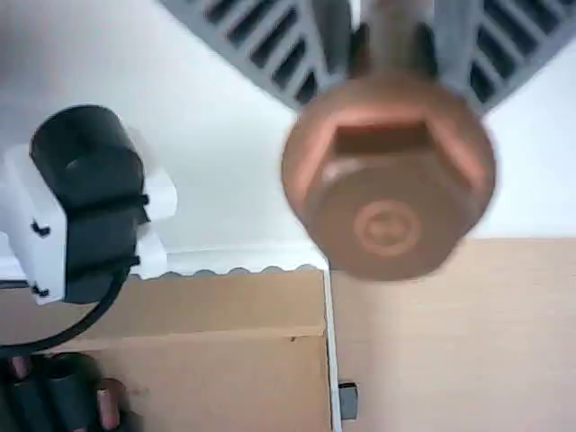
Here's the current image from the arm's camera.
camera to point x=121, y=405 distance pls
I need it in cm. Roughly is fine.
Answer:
28
